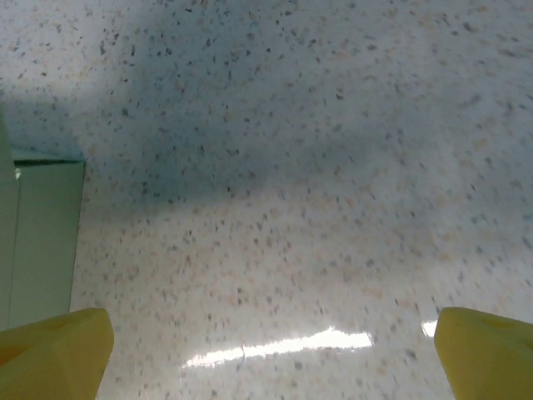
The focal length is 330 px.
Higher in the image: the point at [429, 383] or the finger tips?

The finger tips

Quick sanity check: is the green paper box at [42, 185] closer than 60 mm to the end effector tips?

Nope

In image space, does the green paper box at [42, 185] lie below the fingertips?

Nope

